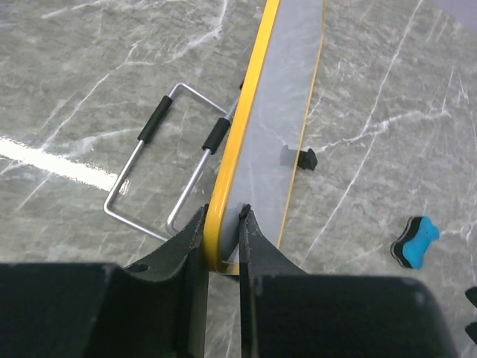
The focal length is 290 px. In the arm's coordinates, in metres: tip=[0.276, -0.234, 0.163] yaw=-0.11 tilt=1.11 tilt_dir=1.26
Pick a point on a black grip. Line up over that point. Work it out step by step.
Black grip: pixel (147, 132)
Spot straight below the gripper: (174, 224)
Error right in the image ~ -0.033 m
Error up in the image ~ 0.089 m
Image right, in the arm's axes = (cos(yaw), sin(yaw)) = (cos(-0.11), sin(-0.11)) = (0.994, -0.110)
Image up, in the arm's axes = (-sin(yaw), cos(yaw)) = (0.110, 0.994)
Move = error right * image right + error up * image up = -0.033 * (0.994, -0.110) + 0.089 * (0.110, 0.994) = (-0.023, 0.092) m
Target = tip + move = (0.276, -0.234) + (-0.023, 0.092) = (0.253, -0.142) m
Length of the move = sqrt((-0.023)**2 + 0.092**2) = 0.095 m
Lined up to begin with (within 0.02 m)? 0.095 >= 0.02, so no
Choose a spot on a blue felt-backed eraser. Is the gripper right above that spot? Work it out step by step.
Blue felt-backed eraser: pixel (410, 247)
Spot straight below the gripper: (174, 224)
Error right in the image ~ 0.292 m
Error up in the image ~ -0.022 m
Image right, in the arm's axes = (cos(yaw), sin(yaw)) = (cos(-0.11), sin(-0.11)) = (0.994, -0.110)
Image up, in the arm's axes = (-sin(yaw), cos(yaw)) = (0.110, 0.994)
Move = error right * image right + error up * image up = 0.292 * (0.994, -0.110) + (-0.022) * (0.110, 0.994) = (0.288, -0.054) m
Target = tip + move = (0.276, -0.234) + (0.288, -0.054) = (0.564, -0.288) m
Length of the move = sqrt(0.288**2 + (-0.054)**2) = 0.293 m
Lined up (within 0.02 m)? 0.293 >= 0.02, so no
